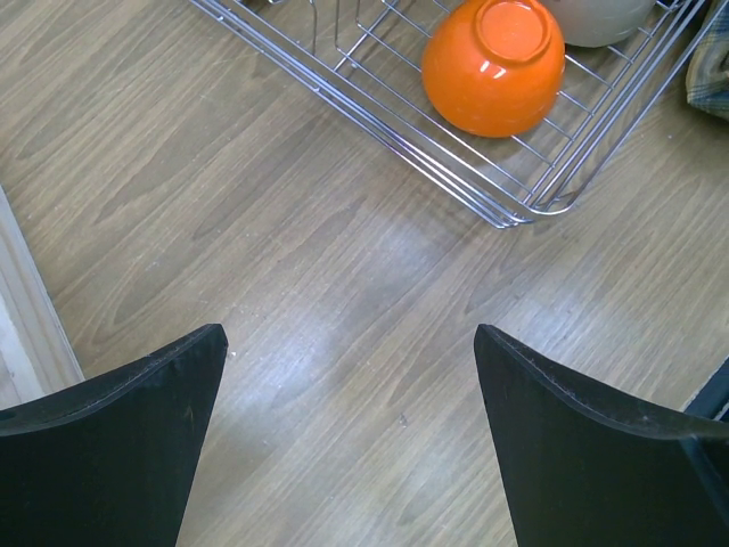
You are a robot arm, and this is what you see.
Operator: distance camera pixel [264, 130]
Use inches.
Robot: approximately 15.6 inches
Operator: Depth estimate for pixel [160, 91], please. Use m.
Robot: approximately 0.401 meters
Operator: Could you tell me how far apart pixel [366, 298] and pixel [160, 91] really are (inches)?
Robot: approximately 10.4 inches
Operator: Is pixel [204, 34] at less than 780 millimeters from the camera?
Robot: yes
